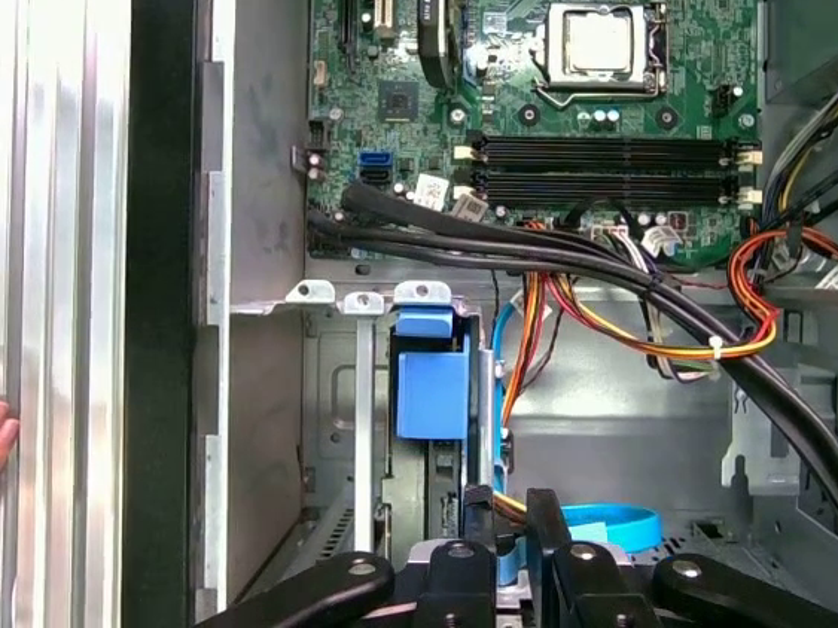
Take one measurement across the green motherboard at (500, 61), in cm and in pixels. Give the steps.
Real span ≈ 24.3 cm
Edges: (310, 61), (756, 61)
Span in pixels = 756 - 310 = 446 px
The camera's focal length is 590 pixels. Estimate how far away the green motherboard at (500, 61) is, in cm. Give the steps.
Distance = focal length × real span / span in pixels = 590 × 24.3 / 446 = 32.1 cm
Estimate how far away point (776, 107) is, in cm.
32.9
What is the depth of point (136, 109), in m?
0.162
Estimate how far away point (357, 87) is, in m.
0.319
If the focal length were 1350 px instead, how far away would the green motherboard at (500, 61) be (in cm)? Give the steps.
Distance = focal length × real span / span in pixels = 1350 × 24.3 / 446 = 73.6 cm
